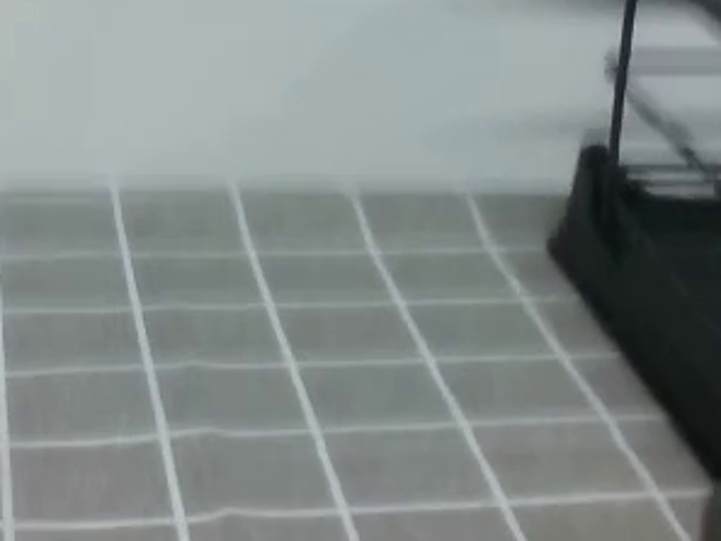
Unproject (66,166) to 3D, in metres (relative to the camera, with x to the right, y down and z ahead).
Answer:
(-0.119, -0.042, 0.587)

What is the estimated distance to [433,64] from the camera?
0.597 meters

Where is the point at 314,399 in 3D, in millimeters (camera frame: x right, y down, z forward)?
(-15, 43, 487)

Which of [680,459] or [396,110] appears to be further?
[396,110]

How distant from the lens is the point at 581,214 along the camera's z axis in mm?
582

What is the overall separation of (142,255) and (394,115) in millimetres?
125

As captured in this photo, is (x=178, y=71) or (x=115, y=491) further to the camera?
(x=178, y=71)

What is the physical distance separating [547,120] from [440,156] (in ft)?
0.154

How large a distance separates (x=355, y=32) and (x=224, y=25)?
0.174 feet

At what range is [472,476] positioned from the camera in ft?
1.518

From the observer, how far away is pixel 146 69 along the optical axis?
0.571 m

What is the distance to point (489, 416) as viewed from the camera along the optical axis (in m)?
0.491

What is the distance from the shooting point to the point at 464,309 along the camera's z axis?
1.803ft

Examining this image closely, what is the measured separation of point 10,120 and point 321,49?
0.127 metres

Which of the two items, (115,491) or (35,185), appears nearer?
(115,491)

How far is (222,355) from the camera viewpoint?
1.653 feet

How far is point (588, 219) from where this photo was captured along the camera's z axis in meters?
0.576

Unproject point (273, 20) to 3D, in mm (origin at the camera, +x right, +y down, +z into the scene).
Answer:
(-34, -98, 571)

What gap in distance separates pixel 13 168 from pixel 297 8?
0.432 ft

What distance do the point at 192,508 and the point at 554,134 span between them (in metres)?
0.268

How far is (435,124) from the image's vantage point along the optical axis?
2.010 feet
